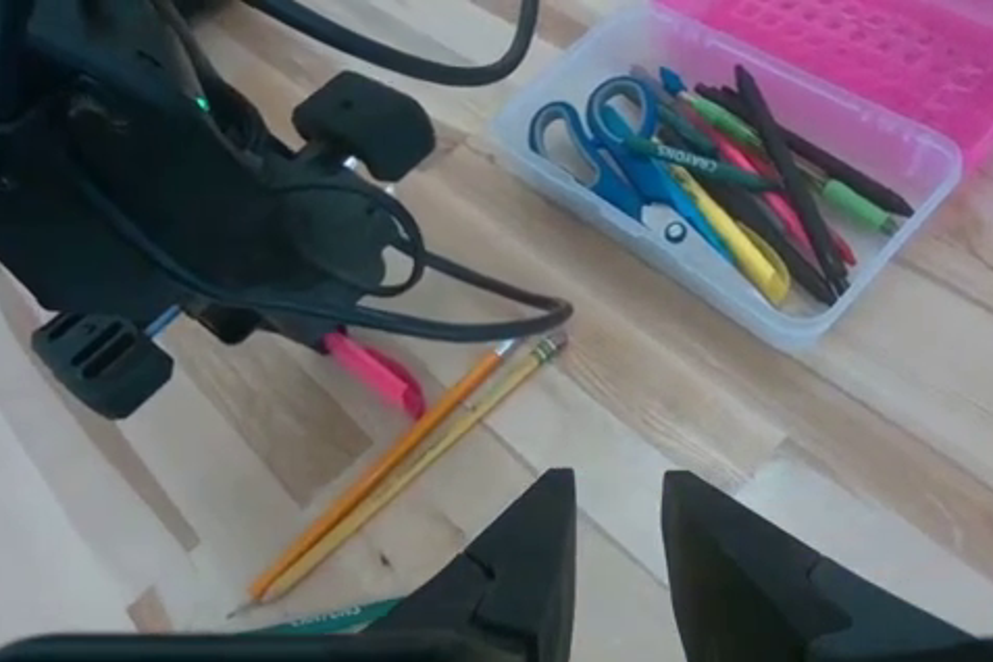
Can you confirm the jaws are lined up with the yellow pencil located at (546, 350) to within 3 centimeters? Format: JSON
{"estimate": false}

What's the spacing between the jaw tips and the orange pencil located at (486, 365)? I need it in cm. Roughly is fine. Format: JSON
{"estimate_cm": 24}

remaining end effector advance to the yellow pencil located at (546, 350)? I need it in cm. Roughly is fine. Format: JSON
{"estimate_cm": 23}

